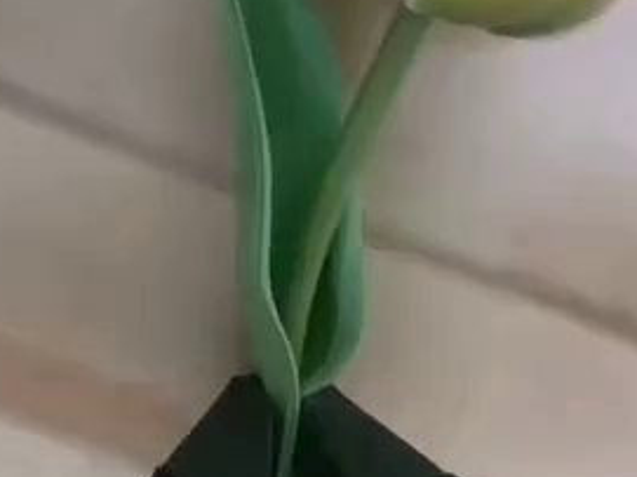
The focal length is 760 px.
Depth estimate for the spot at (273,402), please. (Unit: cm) The depth is 9.5 centimeters.
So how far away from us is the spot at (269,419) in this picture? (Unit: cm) I'd say 9.0 centimeters.
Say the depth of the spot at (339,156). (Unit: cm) Depth: 9.2 centimeters.
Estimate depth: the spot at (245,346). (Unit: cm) Approximately 9.6 centimeters.
